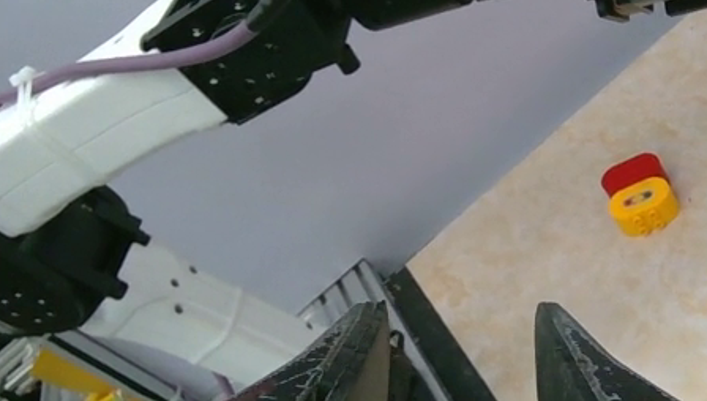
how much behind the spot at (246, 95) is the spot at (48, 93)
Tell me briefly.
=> 5.2 cm behind.
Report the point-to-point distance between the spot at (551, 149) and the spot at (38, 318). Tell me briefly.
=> Approximately 57.5 cm.
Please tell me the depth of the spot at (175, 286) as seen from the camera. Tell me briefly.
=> Depth: 50.8 cm.
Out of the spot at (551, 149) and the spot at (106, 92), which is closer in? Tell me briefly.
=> Closer: the spot at (106, 92)
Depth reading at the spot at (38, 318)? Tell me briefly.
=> 46.9 cm or so.
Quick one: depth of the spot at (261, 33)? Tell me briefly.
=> Close to 30.0 cm.
